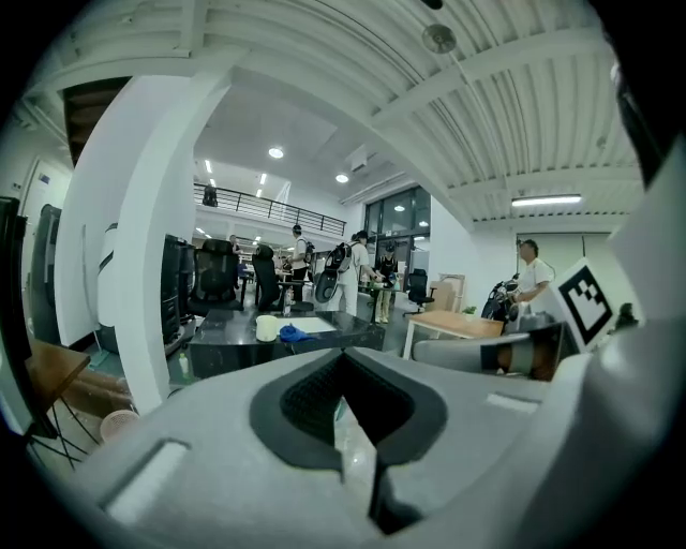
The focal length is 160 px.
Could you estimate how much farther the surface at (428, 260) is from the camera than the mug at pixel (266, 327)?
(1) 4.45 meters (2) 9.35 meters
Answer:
(1)
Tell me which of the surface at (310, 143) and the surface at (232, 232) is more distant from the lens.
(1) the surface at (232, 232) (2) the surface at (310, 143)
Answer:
(1)
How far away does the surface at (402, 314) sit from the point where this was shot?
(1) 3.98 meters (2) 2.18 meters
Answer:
(1)
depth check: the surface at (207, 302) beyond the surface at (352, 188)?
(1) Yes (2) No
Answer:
(2)
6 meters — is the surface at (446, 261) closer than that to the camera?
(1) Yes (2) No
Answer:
(1)
